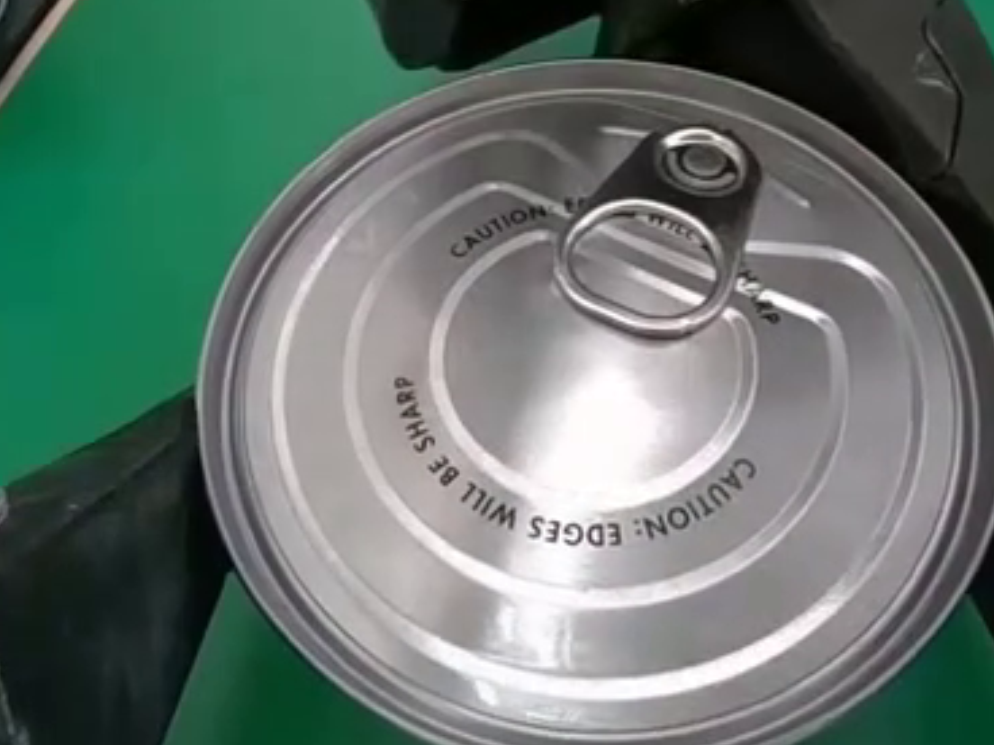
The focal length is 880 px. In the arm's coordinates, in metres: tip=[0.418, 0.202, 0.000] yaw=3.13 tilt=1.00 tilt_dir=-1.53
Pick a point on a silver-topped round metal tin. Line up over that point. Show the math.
Silver-topped round metal tin: at (609, 430)
Spot straight below the gripper: (610, 431)
Gap right in the image ~ -0.001 m
Gap up in the image ~ -0.006 m
Image right, in the arm's axes = (cos(yaw), sin(yaw)) = (cos(3.13), sin(3.13)) = (-1.000, 0.012)
Image up, in the arm's axes = (-sin(yaw), cos(yaw)) = (-0.012, -1.000)
Move = gap right * image right + gap up * image up = -0.001 * (-1.000, 0.012) + (-0.006) * (-0.012, -1.000) = (0.001, 0.006) m
New position = tip + move = (0.418, 0.202) + (0.001, 0.006) = (0.419, 0.208) m
Length of the move = sqrt(0.001**2 + 0.006**2) = 0.006 m
Lined up already (within 0.02 m)? 0.006 < 0.02, so yes
